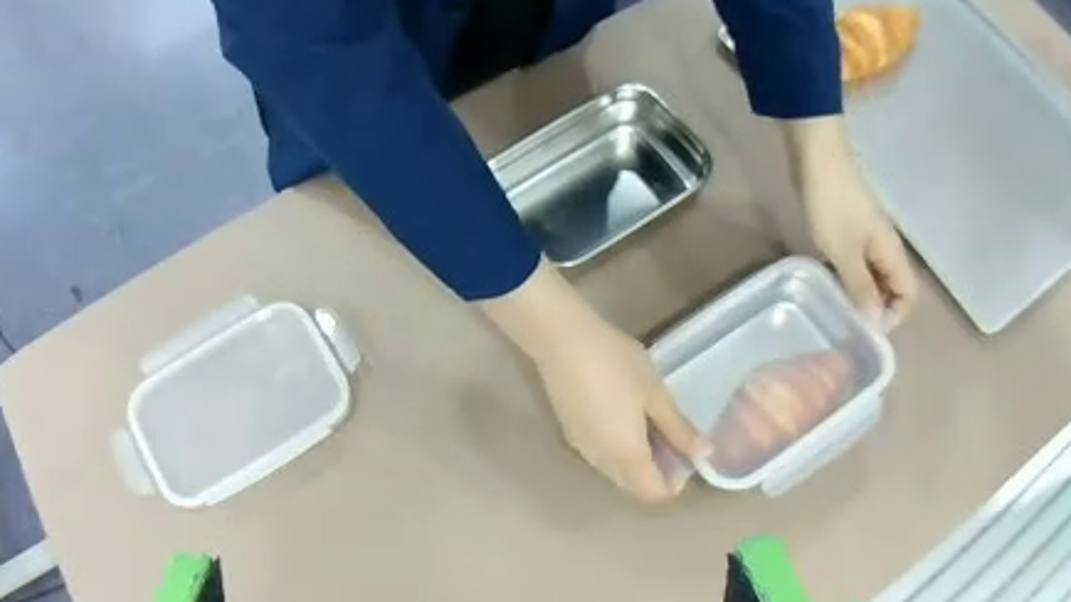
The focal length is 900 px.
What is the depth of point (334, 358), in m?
0.758
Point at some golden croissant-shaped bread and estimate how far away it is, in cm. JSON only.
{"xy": [877, 35], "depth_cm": 80.4}
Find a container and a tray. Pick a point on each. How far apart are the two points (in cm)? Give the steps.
Container: pixel (250, 388), depth ≈ 75.6 cm
Tray: pixel (595, 173), depth ≈ 81.9 cm
Difference in the image plane ≈ 36.3 cm
Depth difference = 81.9 - 75.6 = 6.3 cm
Total distance = √(difference in the image plane² + depth difference²) = √(36.3² + 6.3²) = 36.8 cm
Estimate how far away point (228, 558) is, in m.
0.703
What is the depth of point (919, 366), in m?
0.719
